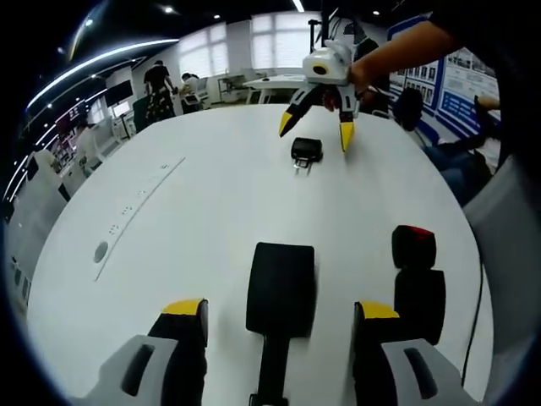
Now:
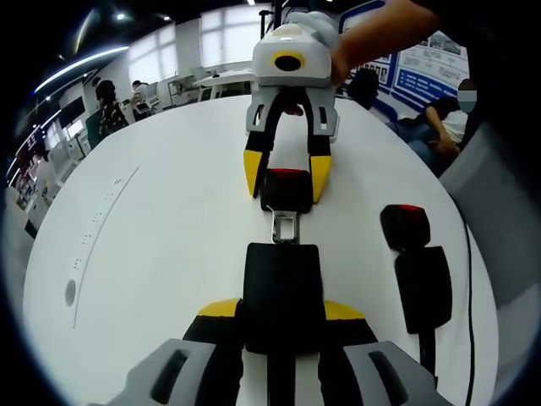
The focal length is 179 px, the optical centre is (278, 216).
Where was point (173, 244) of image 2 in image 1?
[208, 228]
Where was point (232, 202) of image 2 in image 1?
[264, 202]
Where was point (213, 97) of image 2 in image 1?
[261, 101]
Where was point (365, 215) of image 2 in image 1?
[379, 231]
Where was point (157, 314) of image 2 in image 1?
[180, 281]
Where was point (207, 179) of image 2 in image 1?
[246, 179]
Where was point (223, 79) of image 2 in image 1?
[272, 84]
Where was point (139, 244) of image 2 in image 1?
[176, 223]
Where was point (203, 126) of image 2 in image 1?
[249, 129]
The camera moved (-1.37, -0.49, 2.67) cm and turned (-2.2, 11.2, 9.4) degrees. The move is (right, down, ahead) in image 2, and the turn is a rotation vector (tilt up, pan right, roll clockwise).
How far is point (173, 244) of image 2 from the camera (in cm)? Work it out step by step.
Match in image 1: (208, 228)
Lens distortion: too large to triangulate
Estimated depth ≈ 15.5 cm
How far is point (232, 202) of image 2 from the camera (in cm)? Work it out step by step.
Match in image 1: (264, 202)
Lens distortion: small
With the camera's turn undone = (264, 202) rotated by (2.2, -11.2, -9.4) degrees = (225, 200)
Shift in x = 225 − 232 = -7 px, too small to triangulate
Estimated depth ≈ 18.9 cm
